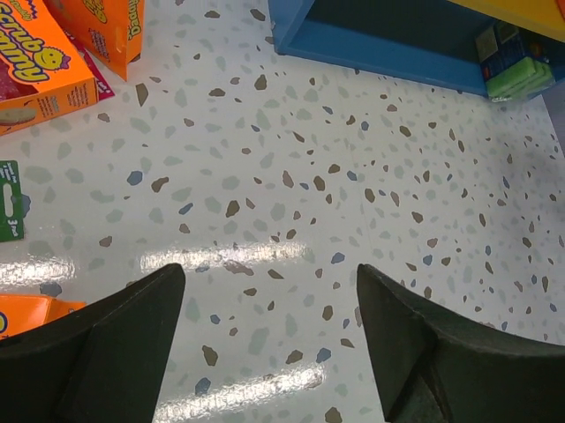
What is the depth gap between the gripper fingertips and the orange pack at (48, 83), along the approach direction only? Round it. 18 cm
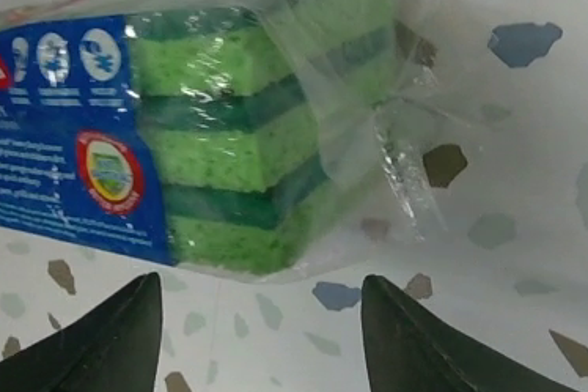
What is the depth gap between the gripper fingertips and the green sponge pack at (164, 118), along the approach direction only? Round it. 2 cm
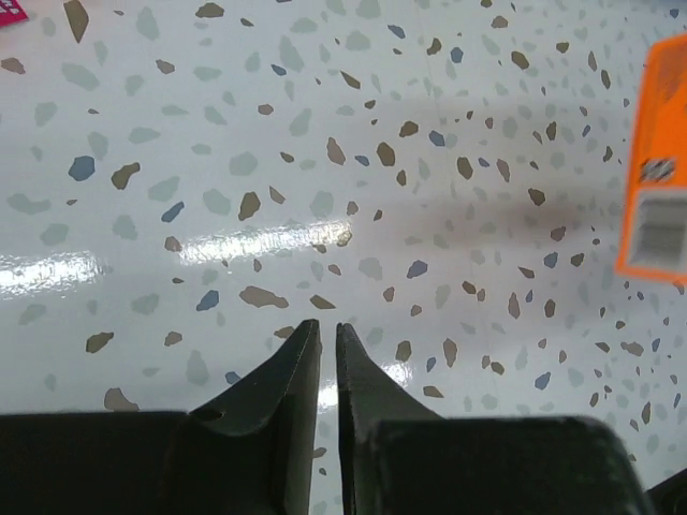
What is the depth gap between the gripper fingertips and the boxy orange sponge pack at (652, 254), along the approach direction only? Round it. 4 cm
